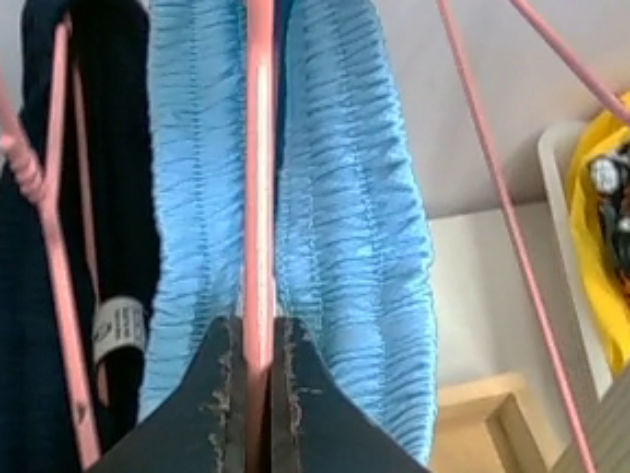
The z-distance from the camera to the surface at (600,342) is six hundred forty millimetres.
The image puts the surface at (12,382) at a depth of two hundred fifty-seven millimetres.
Measured from the camera, the closer of the surface at (526,406) and the surface at (20,371) is the surface at (20,371).
